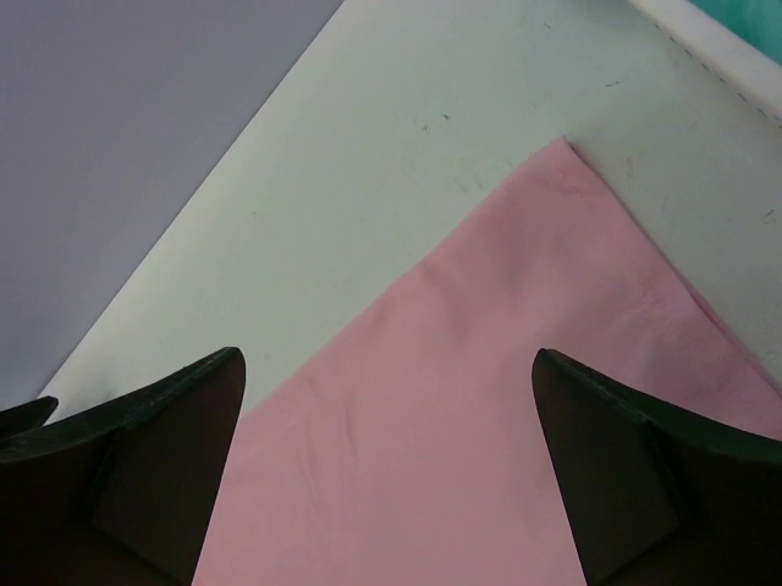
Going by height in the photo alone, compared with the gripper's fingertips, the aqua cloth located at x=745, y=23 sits higher.
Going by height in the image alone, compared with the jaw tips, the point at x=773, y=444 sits lower.
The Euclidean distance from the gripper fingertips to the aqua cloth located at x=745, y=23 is 7.7 in.
